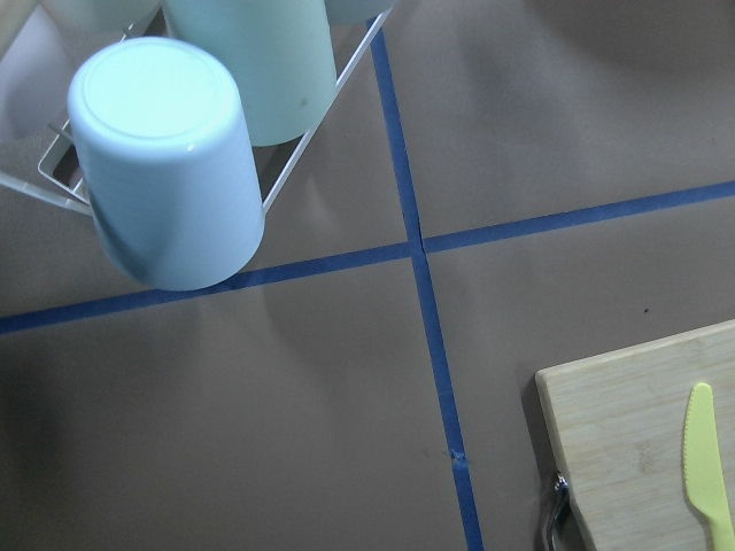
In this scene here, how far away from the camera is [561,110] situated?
1.142 feet

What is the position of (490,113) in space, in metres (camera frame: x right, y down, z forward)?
(0.080, -0.107, 0.347)

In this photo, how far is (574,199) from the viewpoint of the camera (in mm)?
345

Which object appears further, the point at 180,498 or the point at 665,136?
the point at 665,136

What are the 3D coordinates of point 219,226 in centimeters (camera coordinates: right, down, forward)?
(-6.0, -2.1, 21.5)

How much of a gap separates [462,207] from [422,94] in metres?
0.078

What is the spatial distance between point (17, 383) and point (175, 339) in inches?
3.93

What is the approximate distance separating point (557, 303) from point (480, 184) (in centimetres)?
9.1

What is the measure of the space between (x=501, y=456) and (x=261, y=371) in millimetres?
159

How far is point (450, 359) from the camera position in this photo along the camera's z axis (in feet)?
1.105

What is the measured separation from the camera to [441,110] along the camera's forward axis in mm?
346

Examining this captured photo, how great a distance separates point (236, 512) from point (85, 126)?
0.246 m

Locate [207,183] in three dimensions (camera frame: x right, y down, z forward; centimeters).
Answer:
(-5.9, -3.5, 19.6)

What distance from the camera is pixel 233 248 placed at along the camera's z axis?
0.231 metres

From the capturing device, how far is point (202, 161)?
0.188m

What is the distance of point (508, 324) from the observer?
1.113 feet

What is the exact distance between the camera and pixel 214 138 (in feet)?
0.610

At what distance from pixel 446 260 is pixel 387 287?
4.1cm

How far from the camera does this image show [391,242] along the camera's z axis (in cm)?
34.0

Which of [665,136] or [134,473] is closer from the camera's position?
[134,473]
